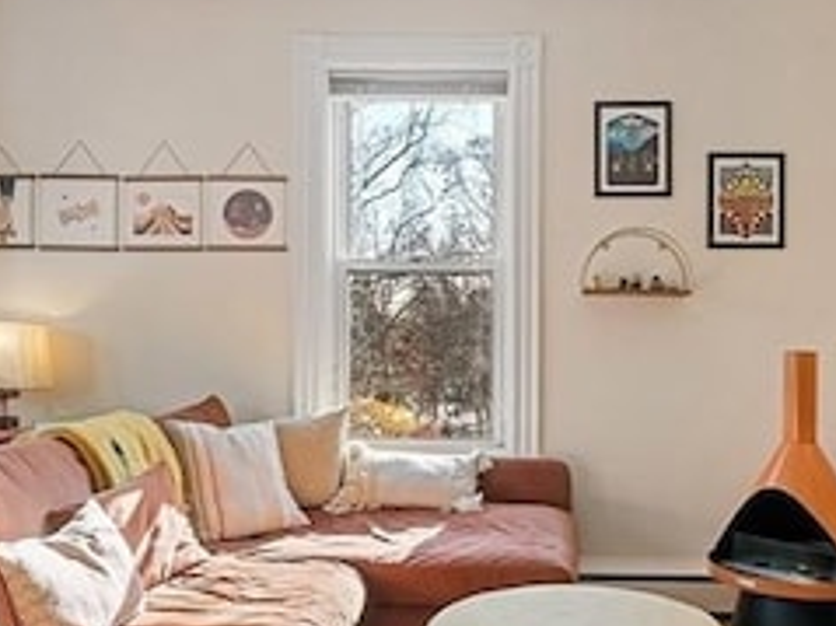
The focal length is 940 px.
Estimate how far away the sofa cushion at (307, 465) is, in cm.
363.5
